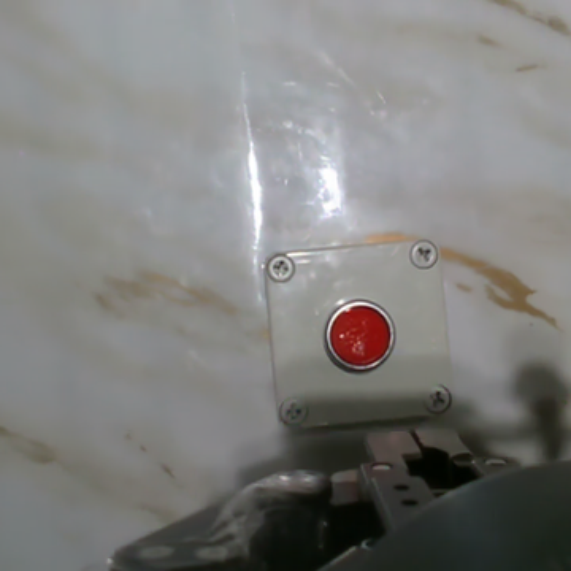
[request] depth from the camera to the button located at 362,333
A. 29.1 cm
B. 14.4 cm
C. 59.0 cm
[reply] A.
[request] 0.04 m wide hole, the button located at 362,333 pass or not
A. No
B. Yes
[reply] B.
